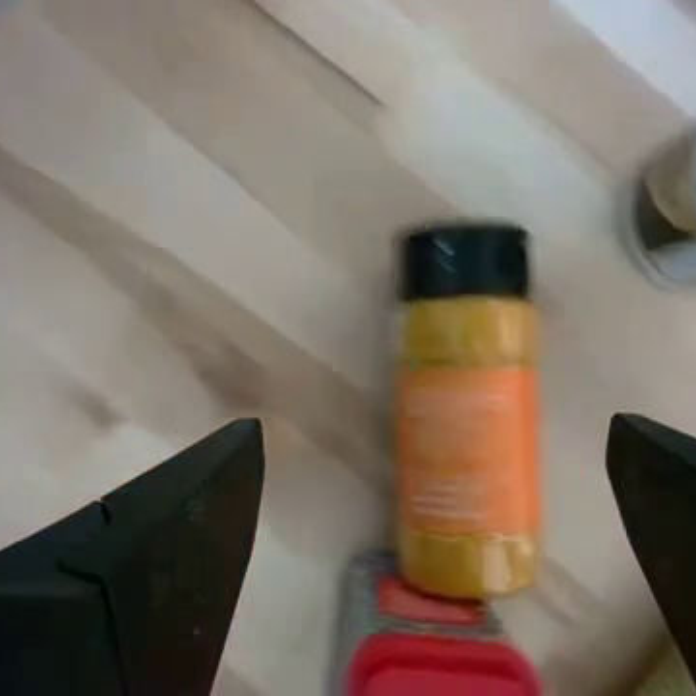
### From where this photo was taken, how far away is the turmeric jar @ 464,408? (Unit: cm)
18.6

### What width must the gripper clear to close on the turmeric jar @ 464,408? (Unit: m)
0.042

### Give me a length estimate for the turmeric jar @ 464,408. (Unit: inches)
4.3

